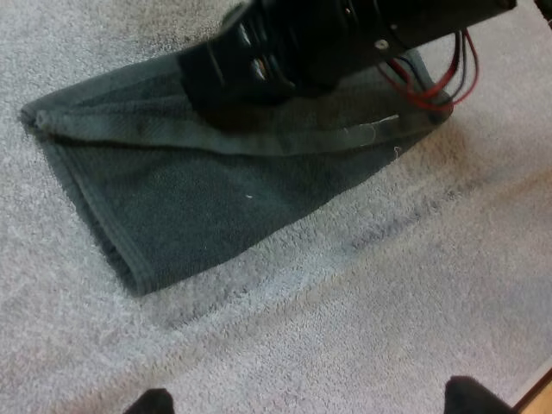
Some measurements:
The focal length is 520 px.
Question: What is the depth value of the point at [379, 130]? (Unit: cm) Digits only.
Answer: 38.1

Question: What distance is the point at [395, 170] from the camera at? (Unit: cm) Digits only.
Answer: 37.9

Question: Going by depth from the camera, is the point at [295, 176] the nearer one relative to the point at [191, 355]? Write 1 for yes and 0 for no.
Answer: 0

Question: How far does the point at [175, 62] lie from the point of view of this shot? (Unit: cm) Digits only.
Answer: 32.2

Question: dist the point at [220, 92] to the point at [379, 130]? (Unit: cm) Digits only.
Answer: 14.8

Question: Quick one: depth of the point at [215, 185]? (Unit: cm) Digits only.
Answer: 30.9

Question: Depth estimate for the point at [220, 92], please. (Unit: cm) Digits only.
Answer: 27.4

